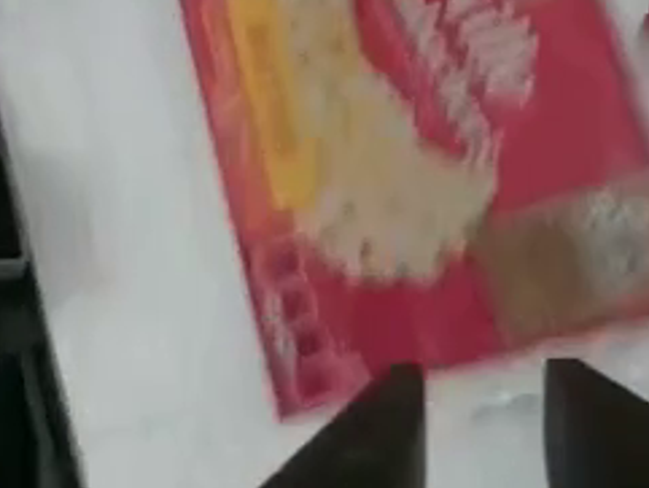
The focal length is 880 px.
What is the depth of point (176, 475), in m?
0.237
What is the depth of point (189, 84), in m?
0.244
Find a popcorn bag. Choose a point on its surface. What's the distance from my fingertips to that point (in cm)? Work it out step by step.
Where the fingertips would meet: pixel (478, 396), depth ≈ 10.9 cm
Popcorn bag: pixel (453, 208), depth ≈ 19.5 cm
Forward = object depth - fingertip depth = 19.5 - 10.9 = 8.6 cm
Right of the fingertips ≈ 0.3 cm
Down from the fingertips ≈ -2.7 cm
Distance = √(forward² + right² + down²) = √(8.6² + 0.3² + (-2.7)²) = 9.0 cm
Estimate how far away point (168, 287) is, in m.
0.242
